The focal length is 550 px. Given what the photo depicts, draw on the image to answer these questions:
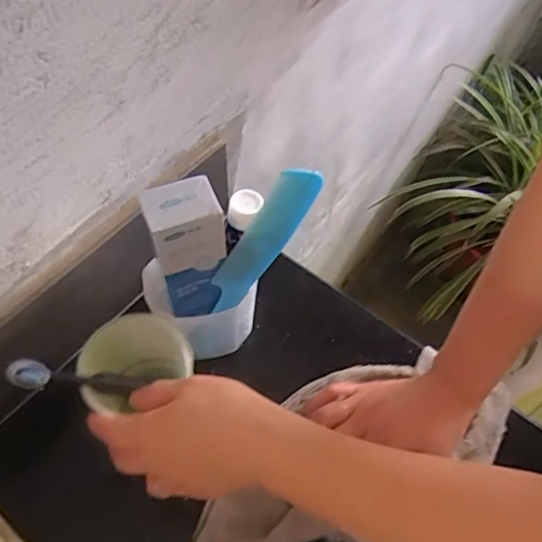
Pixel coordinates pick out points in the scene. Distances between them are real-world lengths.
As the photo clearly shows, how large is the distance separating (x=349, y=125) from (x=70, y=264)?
50.7 centimetres

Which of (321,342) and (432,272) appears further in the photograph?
(432,272)

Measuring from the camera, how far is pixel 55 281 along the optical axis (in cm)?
44.1

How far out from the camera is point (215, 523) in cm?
43.8

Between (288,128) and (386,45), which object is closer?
(288,128)

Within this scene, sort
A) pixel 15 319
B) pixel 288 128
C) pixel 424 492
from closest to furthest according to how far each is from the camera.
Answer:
1. pixel 424 492
2. pixel 15 319
3. pixel 288 128

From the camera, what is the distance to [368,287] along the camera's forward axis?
4.667 feet

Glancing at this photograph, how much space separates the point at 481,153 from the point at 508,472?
0.983m

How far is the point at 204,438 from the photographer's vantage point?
329 millimetres

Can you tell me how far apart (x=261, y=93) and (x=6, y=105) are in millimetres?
284

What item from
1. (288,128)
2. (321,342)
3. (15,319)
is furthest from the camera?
(288,128)

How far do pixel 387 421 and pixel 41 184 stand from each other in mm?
315

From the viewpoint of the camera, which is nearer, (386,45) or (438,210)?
(386,45)

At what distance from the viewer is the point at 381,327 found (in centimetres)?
55.2

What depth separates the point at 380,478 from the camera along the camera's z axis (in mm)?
305

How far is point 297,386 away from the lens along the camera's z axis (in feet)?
1.668

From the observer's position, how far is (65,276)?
44.5 cm

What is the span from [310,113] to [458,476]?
1.607 ft

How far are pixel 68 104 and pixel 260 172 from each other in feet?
1.040

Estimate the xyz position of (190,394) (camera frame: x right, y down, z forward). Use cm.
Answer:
(-5.2, 7.9, 35.7)

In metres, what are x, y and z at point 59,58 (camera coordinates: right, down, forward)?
(-0.131, -0.131, 0.343)

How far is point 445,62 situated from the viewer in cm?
102.6

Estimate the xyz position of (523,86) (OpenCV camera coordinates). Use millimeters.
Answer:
(554, -404, 1216)
